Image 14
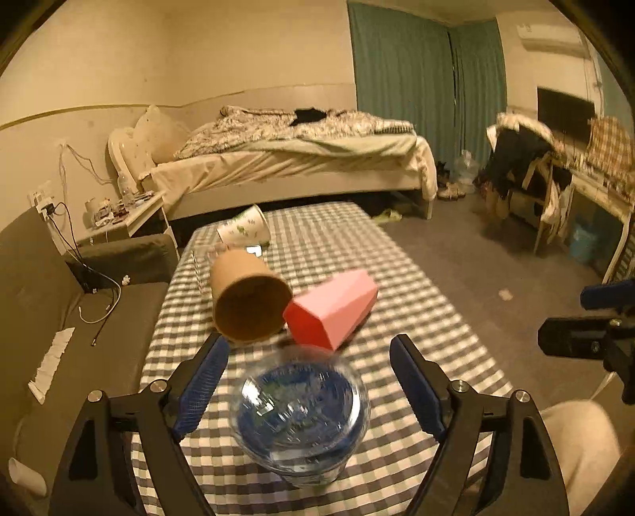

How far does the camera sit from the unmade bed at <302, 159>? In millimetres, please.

I'd say 1337 millimetres.

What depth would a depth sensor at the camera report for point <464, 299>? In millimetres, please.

Maybe 975 millimetres.

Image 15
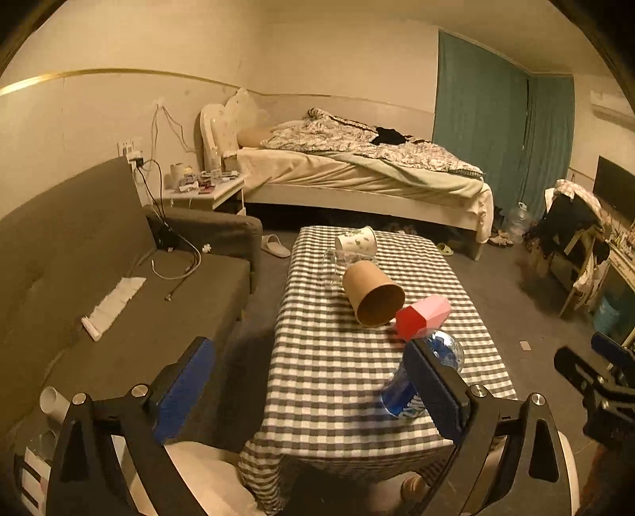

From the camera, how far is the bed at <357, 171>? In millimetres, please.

That's 1437 millimetres.

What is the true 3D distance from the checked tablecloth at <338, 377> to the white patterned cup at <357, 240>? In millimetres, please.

Approximately 313 millimetres.

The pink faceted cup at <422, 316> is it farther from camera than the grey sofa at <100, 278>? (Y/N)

N

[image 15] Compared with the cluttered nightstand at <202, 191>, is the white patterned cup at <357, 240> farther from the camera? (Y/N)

N

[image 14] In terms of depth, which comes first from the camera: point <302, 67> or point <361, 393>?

The closer one is point <361, 393>.

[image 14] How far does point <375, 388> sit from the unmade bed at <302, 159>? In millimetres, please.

approx 1373 millimetres

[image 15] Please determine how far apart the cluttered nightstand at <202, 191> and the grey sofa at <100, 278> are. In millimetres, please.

672 millimetres or so.

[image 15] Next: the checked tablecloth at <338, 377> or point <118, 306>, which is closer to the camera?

That would be the checked tablecloth at <338, 377>.

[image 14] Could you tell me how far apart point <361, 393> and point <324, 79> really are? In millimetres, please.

approx 3126 millimetres

